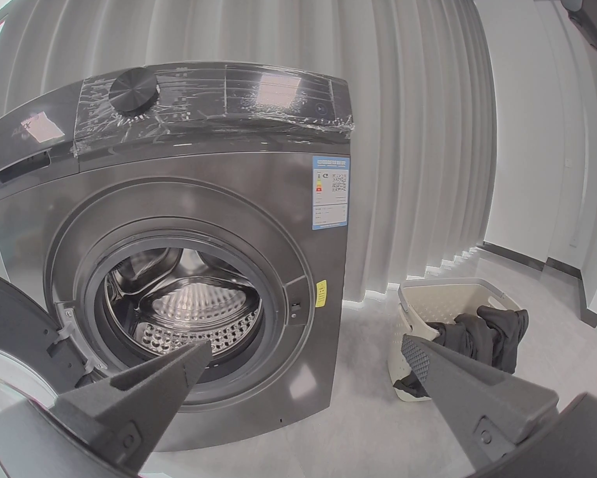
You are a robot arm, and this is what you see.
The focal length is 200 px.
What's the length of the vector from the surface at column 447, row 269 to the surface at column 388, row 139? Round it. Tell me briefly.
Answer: Straight line: 117 centimetres.
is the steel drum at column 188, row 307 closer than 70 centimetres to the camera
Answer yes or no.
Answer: Yes.
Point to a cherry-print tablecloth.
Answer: No cherry-print tablecloth in view, so I can't say.
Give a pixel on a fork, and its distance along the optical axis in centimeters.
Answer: I don't see the fork anywhere in the frame.
